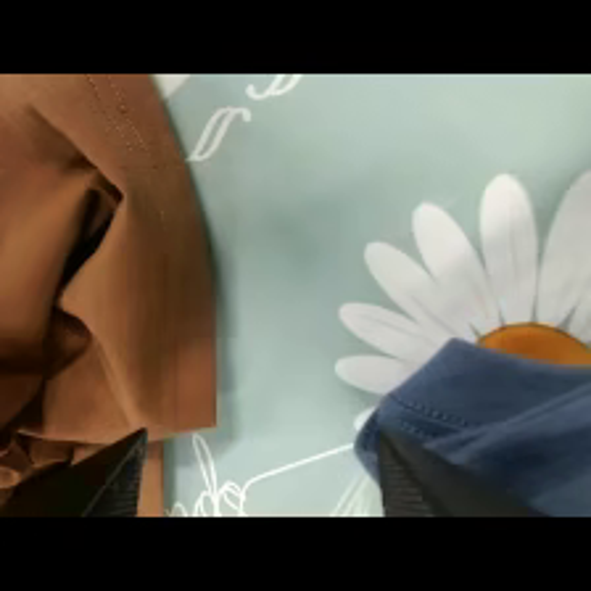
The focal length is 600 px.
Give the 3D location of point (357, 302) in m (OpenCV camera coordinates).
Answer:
(0.035, -0.009, 0.209)

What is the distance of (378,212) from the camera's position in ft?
0.64

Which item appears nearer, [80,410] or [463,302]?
[463,302]

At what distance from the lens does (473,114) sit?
170 mm

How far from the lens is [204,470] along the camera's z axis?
0.28 meters

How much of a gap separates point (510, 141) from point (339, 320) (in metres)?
0.08

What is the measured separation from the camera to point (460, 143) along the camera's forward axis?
0.17m

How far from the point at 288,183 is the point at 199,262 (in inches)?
1.90

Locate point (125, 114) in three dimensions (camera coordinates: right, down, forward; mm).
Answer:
(-47, -77, 218)

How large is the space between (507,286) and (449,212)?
0.093 feet

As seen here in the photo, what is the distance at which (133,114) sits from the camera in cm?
21.8

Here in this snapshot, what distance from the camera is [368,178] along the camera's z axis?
0.627 feet

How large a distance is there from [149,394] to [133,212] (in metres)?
0.07

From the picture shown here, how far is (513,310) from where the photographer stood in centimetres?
18.5

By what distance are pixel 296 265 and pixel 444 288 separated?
0.171ft

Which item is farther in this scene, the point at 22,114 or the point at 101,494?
the point at 22,114

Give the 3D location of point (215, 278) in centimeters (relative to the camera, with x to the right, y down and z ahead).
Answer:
(-1.6, -2.0, 23.6)

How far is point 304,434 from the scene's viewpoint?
0.798 feet

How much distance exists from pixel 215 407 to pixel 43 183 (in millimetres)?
114

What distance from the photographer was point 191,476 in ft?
0.94
